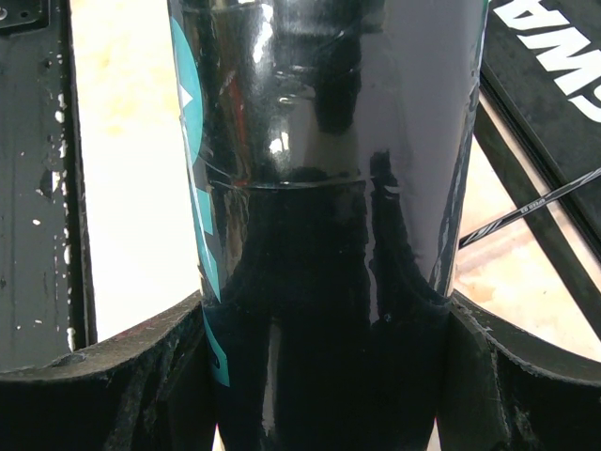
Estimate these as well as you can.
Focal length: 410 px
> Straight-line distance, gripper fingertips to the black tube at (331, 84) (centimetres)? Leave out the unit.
9.5
